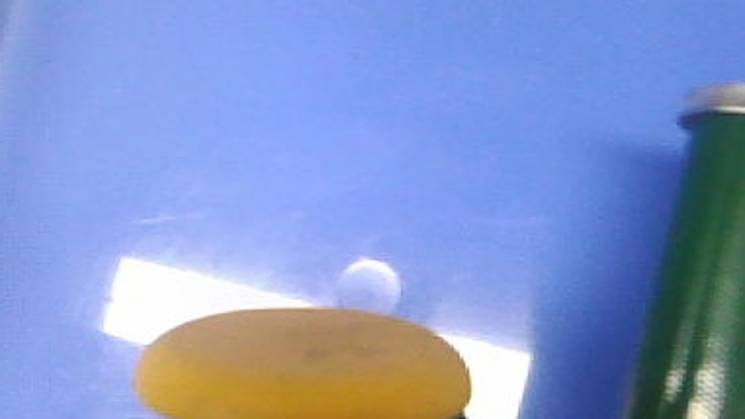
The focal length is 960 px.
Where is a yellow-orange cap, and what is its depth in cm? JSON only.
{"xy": [307, 400], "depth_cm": 10.3}
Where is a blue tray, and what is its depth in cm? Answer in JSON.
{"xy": [159, 83], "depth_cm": 24.2}
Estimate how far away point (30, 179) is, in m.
0.24
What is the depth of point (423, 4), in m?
0.24
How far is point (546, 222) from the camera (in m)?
0.23
